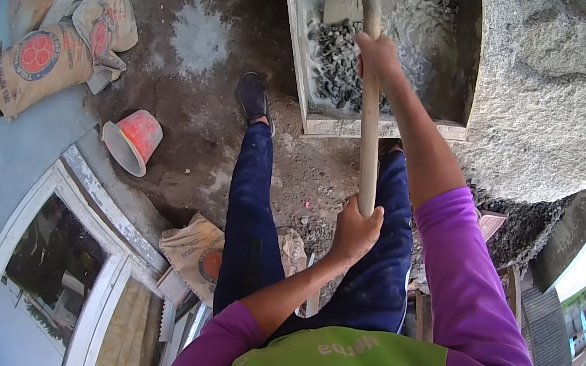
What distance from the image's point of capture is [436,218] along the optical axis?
0.290m

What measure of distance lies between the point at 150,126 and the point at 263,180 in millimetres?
606

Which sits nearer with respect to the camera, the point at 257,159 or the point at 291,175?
the point at 257,159

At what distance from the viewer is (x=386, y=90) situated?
14.52 inches

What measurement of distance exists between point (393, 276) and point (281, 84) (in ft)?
2.360

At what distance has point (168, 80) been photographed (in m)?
0.845

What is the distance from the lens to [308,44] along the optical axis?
598 mm

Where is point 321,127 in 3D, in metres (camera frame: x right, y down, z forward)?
(0.071, -0.141, 0.593)

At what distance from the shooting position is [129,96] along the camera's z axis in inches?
34.18

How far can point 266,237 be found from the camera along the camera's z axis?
21.93 inches

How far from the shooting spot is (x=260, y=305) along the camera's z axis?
1.148 feet

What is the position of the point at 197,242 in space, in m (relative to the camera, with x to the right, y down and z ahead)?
(-0.555, 0.341, 1.278)

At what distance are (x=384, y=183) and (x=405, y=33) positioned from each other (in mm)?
521

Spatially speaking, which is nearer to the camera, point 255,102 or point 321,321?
point 321,321

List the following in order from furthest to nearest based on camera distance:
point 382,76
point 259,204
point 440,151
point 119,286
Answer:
point 119,286 → point 259,204 → point 382,76 → point 440,151

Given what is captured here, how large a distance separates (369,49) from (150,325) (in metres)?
1.701

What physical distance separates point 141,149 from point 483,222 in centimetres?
174.3

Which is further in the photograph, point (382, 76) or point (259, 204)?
point (259, 204)

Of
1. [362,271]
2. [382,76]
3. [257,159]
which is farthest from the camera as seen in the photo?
[257,159]

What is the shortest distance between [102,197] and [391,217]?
51.22 inches

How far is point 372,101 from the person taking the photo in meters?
0.402

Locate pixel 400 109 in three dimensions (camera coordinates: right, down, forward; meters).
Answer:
(0.174, -0.122, 0.348)

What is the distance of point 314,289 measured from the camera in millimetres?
375
